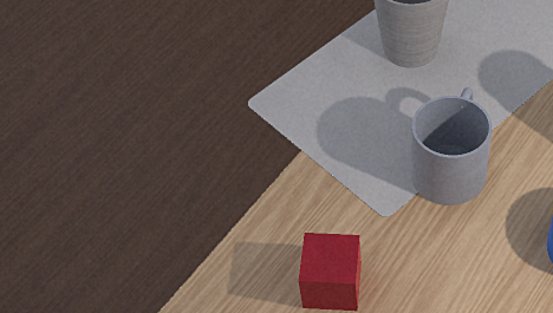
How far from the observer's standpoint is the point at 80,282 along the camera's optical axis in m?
2.012

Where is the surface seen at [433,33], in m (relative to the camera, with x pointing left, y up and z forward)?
(-0.174, 0.137, 1.056)

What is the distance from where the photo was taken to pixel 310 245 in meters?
0.908

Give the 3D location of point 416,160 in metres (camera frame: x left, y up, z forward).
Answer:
(-0.141, -0.004, 0.957)

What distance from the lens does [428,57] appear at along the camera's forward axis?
109.1cm

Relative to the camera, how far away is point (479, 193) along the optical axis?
98.5 cm

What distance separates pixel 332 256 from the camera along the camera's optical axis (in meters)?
0.897

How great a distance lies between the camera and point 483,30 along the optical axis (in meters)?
1.125

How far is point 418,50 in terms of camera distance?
1.071 m

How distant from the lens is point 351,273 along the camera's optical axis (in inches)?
34.82

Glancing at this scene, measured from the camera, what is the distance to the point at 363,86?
1090 millimetres

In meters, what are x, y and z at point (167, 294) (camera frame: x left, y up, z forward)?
(0.222, -0.282, 1.973)
